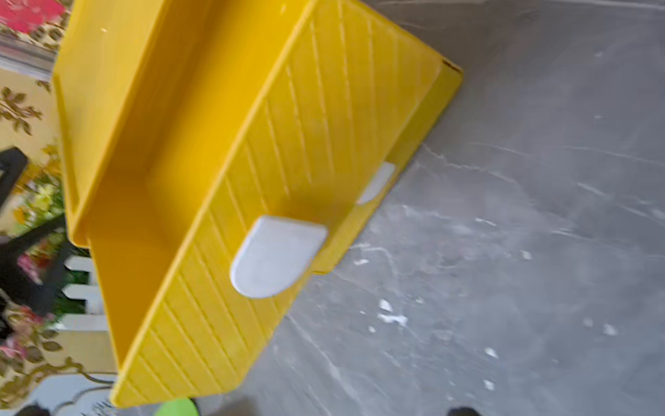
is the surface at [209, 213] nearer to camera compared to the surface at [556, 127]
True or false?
True.

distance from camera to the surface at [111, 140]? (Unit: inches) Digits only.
8.7

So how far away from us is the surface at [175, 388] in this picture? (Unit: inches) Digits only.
8.1

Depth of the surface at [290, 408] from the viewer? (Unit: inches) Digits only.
16.3

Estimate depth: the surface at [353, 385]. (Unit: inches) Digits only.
14.8

